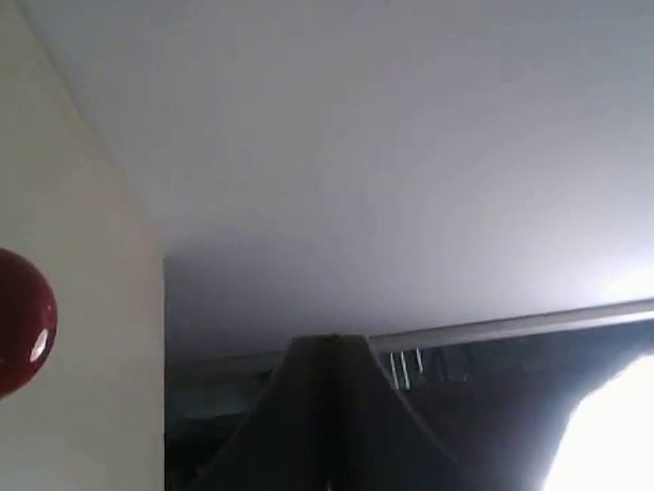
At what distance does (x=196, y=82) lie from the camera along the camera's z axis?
696 millimetres

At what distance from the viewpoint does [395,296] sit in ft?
3.836

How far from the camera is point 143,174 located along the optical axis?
825 millimetres

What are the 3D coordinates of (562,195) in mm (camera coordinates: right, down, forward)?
(323, -69, 928)

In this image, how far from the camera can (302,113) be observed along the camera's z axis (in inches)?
29.40

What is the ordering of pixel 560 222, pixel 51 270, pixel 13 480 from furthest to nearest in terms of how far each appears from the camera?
1. pixel 560 222
2. pixel 51 270
3. pixel 13 480

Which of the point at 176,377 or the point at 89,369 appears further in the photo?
the point at 176,377

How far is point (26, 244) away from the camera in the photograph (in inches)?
22.29

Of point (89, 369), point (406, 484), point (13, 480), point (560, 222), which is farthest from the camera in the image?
point (560, 222)

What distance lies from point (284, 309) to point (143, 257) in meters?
0.318

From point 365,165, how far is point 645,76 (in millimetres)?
327

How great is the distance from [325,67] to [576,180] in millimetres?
405

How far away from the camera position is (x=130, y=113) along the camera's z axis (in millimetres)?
727

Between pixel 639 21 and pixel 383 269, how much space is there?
1.766 ft

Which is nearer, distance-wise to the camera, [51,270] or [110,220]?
[51,270]

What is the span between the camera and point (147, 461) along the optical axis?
2.809 ft

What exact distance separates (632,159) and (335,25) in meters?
0.456

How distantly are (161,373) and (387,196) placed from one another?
1.339 ft

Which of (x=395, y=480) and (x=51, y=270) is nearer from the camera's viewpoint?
(x=395, y=480)

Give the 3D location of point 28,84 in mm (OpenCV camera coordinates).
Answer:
(-270, -145, 604)

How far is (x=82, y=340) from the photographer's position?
67.5 centimetres

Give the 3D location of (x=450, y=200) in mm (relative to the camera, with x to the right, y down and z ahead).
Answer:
(169, -61, 923)

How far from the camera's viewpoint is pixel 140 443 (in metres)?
0.838
